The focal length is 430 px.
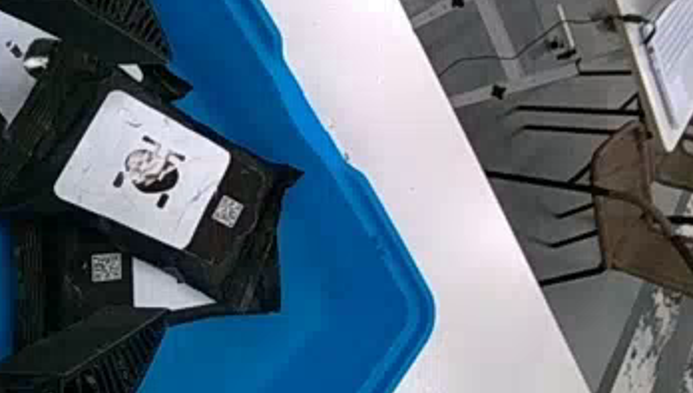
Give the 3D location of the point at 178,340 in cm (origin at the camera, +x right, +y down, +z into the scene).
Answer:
(-10.2, 8.7, 25.8)

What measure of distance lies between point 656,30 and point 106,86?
3.400ft

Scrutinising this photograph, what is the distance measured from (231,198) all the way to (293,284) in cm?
10.1

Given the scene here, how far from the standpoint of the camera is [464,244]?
43.1cm

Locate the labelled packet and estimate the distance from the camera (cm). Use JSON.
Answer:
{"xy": [146, 170], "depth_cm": 20.2}

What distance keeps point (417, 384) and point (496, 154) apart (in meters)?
1.505

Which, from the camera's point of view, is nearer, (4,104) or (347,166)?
(4,104)

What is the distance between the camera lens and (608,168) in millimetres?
1395

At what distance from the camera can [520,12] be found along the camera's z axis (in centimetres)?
187.5

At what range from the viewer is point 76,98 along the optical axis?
194 millimetres

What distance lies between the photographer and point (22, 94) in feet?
0.628

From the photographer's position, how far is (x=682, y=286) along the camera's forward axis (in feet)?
4.304

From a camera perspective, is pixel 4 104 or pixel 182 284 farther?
pixel 182 284

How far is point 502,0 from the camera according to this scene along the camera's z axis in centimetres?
180.5

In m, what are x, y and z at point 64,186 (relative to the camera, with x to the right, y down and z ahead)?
(-0.123, -0.004, 0.182)

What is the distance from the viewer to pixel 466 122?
5.401 feet

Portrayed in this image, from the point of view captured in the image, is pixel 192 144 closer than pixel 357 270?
Yes

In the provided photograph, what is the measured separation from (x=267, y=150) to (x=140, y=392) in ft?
0.521
